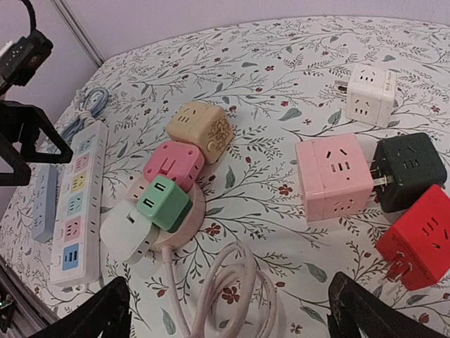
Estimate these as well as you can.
(1) Were both items moved onto the same ray from the camera without changing their distances, which would be the occluder, the pink cube @ [336, 182] or the beige cube @ [200, 124]?
Solution: The pink cube.
(2) If the items were listed from top to bottom as they appear in the image, would the beige cube @ [200, 124] come after the pink cube @ [336, 182]?
Solution: No.
(3) Suppose someone stood far beyond both objects, looking straight back toward the camera. Which would be nearer to them, the beige cube @ [200, 124] or the pink cube @ [336, 182]?
Solution: The beige cube.
(4) Should I advise someone starting from the pink cube @ [336, 182] to search to the left in the image for the green plug @ [164, 203]?
Solution: Yes.
(5) If you subtract the horizontal image position of the pink cube @ [336, 182] from that of the green plug @ [164, 203], measured from the left edge, is the result positive?
Solution: No.
